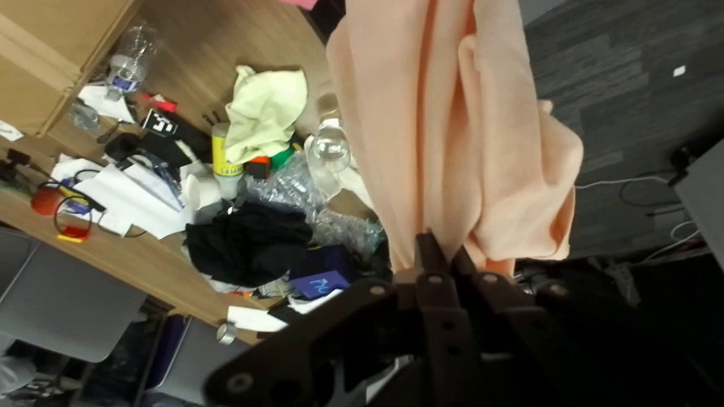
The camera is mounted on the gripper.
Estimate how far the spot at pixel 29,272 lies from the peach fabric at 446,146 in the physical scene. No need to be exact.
186 centimeters
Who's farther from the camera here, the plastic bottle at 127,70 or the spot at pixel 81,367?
The spot at pixel 81,367
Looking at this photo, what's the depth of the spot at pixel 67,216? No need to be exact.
132 centimeters
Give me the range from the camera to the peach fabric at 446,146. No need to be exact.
18 centimeters
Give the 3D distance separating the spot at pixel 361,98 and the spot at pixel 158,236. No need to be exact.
135 centimeters
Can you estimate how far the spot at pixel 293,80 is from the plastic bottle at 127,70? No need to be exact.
33 centimeters
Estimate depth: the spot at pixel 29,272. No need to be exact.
152 centimeters
